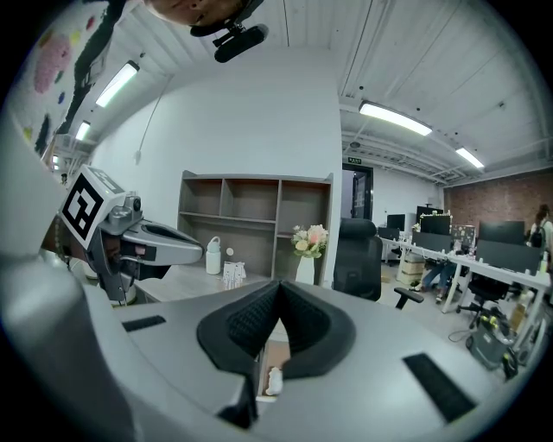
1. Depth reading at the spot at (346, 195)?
Around 381.7 centimetres
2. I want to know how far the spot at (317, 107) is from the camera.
Around 73.0 centimetres
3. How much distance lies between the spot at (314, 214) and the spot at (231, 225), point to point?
Around 50.5 centimetres
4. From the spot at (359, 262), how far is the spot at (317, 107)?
Around 122.7 centimetres
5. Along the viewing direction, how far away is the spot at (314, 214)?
Around 72.7 centimetres
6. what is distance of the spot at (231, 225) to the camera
Around 76.0 centimetres
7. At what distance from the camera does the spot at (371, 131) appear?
Around 202.7 centimetres
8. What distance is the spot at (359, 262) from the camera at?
Around 93.4 centimetres
